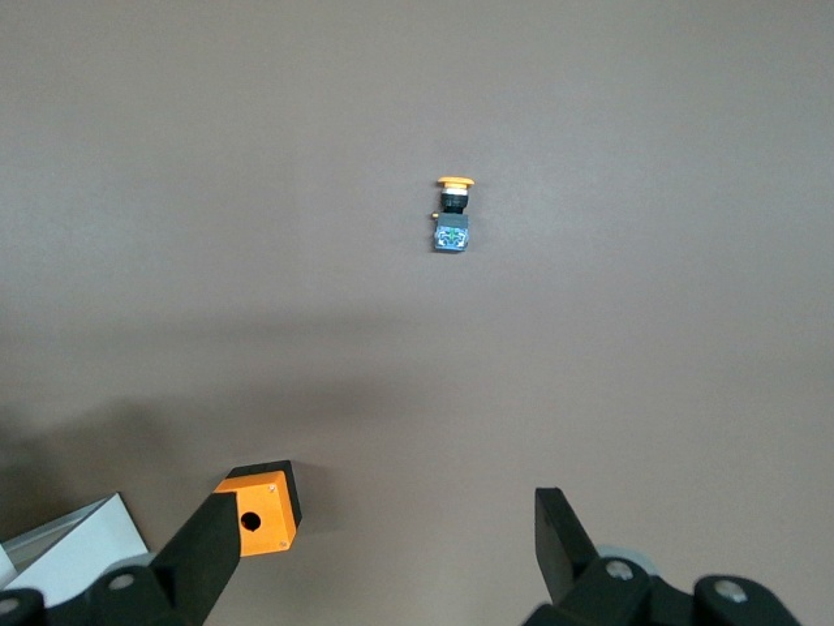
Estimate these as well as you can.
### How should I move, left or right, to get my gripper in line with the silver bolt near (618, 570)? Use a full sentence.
The side of the gripper that the silver bolt near (618, 570) is on is the right.

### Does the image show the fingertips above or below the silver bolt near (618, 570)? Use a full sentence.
In the image, the fingertips are above the silver bolt near (618, 570).

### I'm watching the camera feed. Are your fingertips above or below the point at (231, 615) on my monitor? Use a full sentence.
The fingertips appear above the point at (231, 615) in the image.

